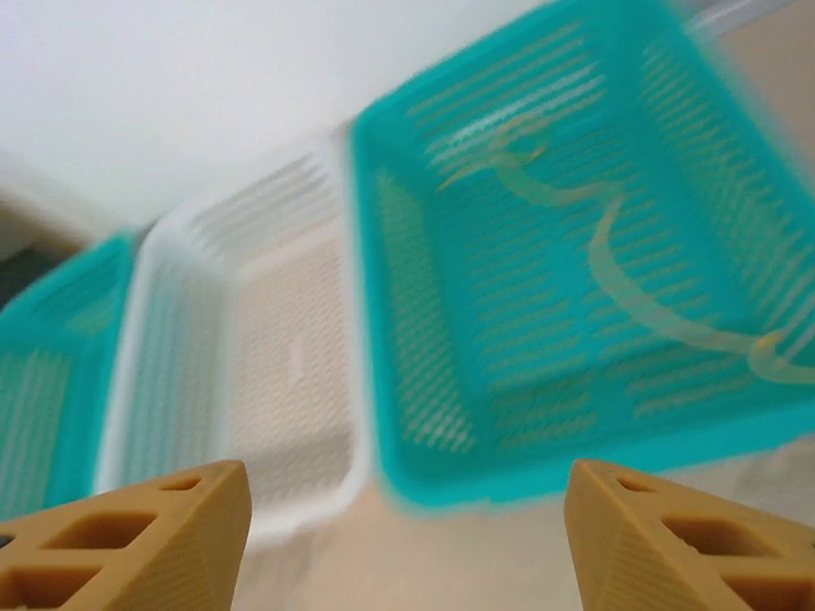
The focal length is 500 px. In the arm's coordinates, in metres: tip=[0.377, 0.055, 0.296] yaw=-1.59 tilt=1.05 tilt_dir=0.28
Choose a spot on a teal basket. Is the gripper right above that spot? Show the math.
Teal basket: at (553, 327)
Going straight down, the gripper lands at: (619, 553)
Error right in the picture: about -0.018 m
Error up in the picture: about 0.159 m
Picture right, in the arm's axes = (cos(yaw), sin(yaw)) = (cos(-1.59), sin(-1.59)) = (-0.019, -1.000)
Picture up, in the arm's axes = (-sin(yaw), cos(yaw)) = (1.000, -0.019)
Move = error right * picture right + error up * picture up = -0.018 * (-0.019, -1.000) + 0.159 * (1.000, -0.019) = (0.159, 0.015) m
New position = tip + move = (0.377, 0.055) + (0.159, 0.015) = (0.536, 0.070) m
Length of the move = sqrt(0.159^2 + 0.015^2) = 0.160 m
Lined up (within 0.02 m)? 0.160 >= 0.02, so no
